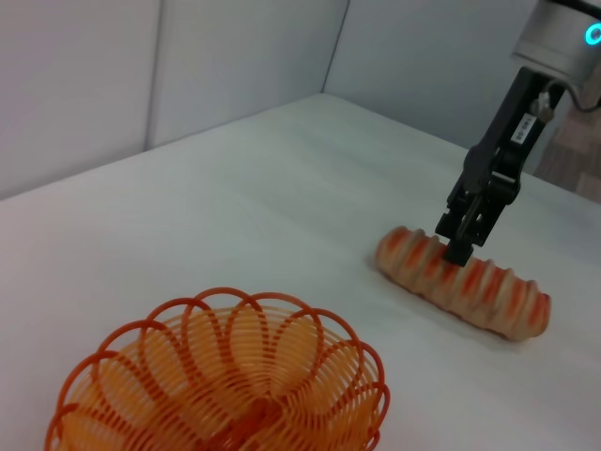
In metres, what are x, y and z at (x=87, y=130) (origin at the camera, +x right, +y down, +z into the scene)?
(-0.173, -0.083, 0.483)

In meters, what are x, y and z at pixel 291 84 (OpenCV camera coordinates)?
(-0.004, -0.196, 0.778)

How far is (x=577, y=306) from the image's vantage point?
0.513 m

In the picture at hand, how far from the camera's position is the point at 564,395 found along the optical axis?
0.404m

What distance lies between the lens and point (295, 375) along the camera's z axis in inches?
13.31

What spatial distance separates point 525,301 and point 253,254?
208mm

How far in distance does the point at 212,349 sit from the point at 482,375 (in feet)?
0.635

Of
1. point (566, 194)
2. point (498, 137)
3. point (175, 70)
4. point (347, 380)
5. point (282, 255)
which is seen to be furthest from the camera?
point (566, 194)

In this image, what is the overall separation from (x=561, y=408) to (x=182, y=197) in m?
0.337

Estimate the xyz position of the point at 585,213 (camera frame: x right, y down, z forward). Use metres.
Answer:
(0.358, -0.018, 0.712)

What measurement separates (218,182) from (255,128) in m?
0.164

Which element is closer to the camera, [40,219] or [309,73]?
[40,219]

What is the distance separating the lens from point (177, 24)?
517 millimetres

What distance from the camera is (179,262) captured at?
424mm

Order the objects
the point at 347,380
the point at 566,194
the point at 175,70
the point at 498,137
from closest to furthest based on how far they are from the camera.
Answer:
the point at 347,380 → the point at 498,137 → the point at 175,70 → the point at 566,194

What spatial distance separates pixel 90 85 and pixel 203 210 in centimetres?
13.5

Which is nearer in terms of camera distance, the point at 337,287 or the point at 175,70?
the point at 337,287

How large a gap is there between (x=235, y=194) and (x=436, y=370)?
24.5cm

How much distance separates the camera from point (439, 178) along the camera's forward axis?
69.3cm

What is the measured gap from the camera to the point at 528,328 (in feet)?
1.396

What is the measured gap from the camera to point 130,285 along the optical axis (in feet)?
1.278

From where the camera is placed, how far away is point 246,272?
0.434 m

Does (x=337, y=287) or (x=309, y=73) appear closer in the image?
(x=337, y=287)
